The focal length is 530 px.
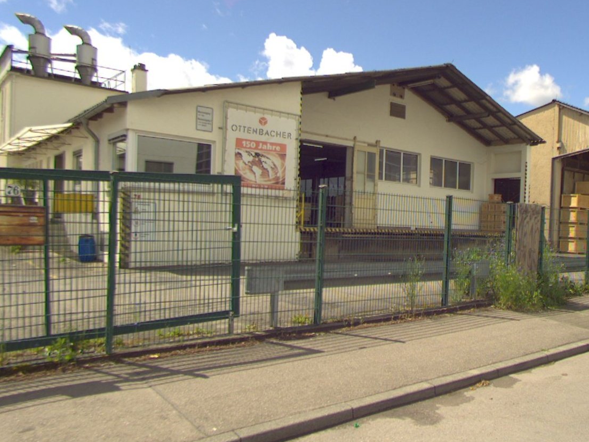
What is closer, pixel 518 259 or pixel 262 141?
pixel 518 259

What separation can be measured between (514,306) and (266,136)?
323 inches

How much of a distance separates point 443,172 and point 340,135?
5822 millimetres

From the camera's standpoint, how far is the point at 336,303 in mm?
7805

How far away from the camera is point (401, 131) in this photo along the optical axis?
2035 cm

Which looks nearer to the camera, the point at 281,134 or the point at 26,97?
the point at 281,134

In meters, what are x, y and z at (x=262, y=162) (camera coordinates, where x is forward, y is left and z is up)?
(14.49, 0.82, 1.51)

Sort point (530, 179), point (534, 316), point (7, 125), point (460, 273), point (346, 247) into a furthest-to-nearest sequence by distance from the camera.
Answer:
1. point (530, 179)
2. point (7, 125)
3. point (346, 247)
4. point (460, 273)
5. point (534, 316)

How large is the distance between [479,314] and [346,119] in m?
12.2

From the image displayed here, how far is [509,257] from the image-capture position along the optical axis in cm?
900

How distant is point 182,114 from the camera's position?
13316 mm

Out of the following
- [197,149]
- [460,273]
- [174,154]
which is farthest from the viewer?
[174,154]

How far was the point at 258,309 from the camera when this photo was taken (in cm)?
754

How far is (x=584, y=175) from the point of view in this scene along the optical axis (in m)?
26.3

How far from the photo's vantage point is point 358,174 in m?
19.2

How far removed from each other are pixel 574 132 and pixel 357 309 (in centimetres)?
2192

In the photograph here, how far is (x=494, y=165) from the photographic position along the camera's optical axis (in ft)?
76.9

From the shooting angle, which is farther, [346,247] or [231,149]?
[346,247]

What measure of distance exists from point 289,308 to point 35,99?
2130 centimetres

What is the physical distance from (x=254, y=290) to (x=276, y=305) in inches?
67.8

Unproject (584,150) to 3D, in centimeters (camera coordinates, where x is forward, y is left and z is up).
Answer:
(2655, -1533, 360)

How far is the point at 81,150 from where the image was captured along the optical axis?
15794 millimetres

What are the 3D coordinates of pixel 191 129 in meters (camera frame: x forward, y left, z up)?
(13.45, 2.49, 2.16)
